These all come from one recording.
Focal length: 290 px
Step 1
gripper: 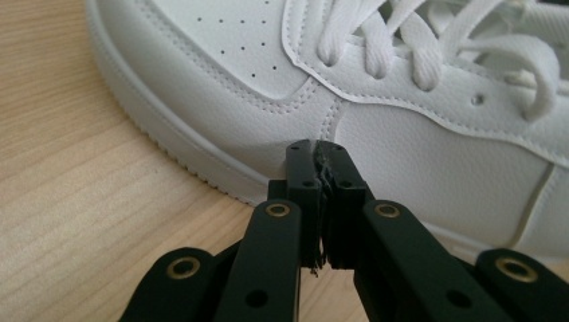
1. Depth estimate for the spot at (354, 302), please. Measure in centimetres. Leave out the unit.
14.5
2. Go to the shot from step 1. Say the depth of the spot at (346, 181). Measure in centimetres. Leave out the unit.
8.0
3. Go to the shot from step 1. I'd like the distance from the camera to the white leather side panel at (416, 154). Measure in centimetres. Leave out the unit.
10.4
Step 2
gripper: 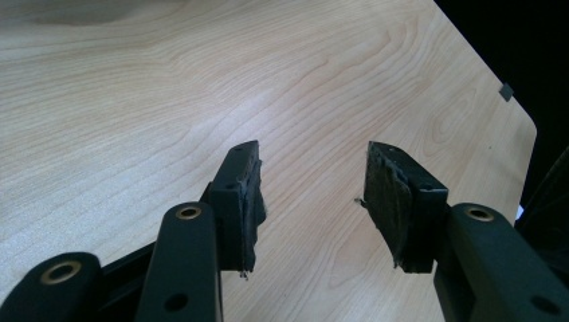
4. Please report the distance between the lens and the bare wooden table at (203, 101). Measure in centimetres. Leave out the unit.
19.1
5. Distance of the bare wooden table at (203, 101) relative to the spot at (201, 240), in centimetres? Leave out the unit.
14.5
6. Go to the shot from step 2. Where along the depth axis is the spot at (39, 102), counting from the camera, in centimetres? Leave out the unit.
14.6
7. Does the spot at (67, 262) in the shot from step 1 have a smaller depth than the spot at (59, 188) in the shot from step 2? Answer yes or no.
Yes.
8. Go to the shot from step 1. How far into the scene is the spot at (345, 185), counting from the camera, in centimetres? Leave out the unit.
8.0
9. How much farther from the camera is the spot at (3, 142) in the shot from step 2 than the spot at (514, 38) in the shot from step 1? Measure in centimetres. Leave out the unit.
4.1
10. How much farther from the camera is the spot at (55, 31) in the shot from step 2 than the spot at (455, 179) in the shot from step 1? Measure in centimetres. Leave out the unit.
5.9
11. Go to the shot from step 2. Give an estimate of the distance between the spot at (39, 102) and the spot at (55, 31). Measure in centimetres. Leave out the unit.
4.8
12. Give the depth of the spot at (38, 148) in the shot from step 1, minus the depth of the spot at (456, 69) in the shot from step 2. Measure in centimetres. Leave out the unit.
-28.9
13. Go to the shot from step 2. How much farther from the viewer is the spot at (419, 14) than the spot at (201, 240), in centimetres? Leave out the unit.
35.8
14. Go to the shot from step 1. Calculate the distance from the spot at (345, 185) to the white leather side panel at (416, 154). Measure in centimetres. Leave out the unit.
3.9
